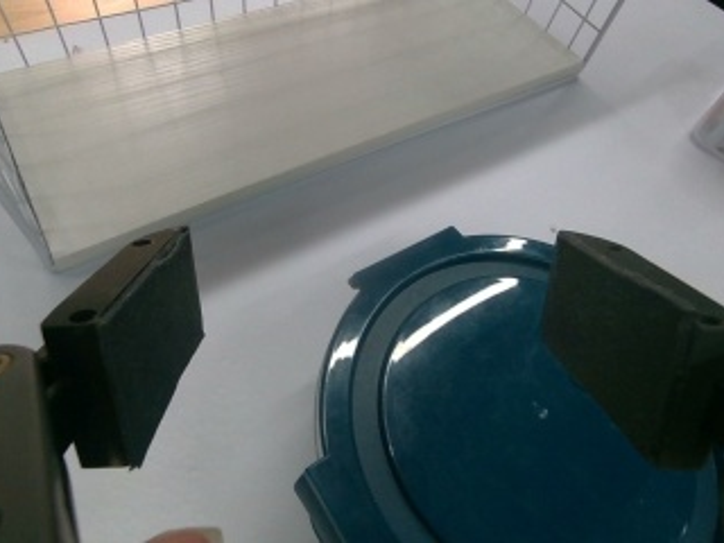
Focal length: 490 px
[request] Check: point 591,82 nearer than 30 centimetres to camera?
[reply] Nope
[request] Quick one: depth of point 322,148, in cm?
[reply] I'd estimate 29.6 centimetres.
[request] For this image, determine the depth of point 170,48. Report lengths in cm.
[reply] 32.6 centimetres, roughly.
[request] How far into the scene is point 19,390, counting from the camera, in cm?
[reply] Around 6.2 centimetres.
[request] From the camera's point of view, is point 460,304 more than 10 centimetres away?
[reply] Yep
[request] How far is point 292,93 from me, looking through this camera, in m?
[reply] 0.319 metres.
